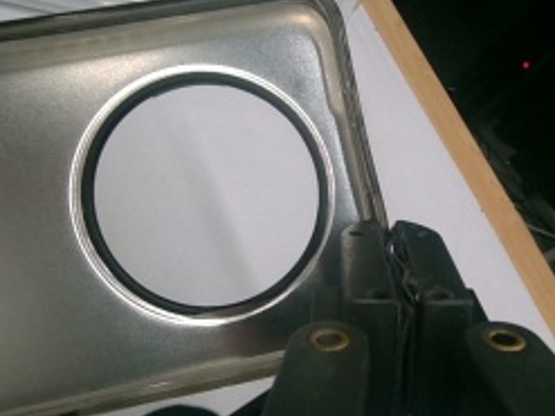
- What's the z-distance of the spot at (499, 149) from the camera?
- It's roughly 79.5 in from the lens.
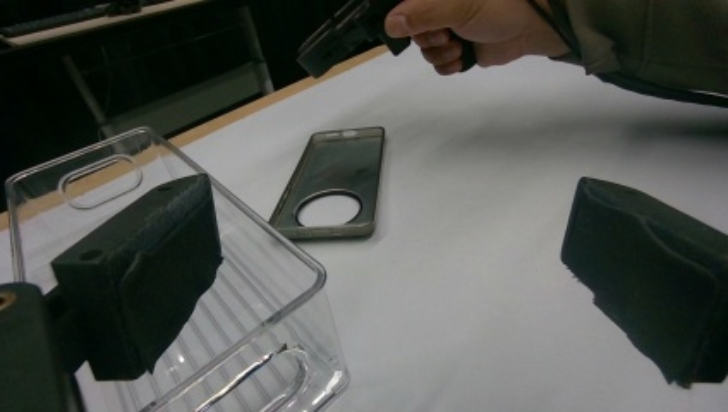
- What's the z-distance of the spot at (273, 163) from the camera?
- It's roughly 14.9 in from the lens.
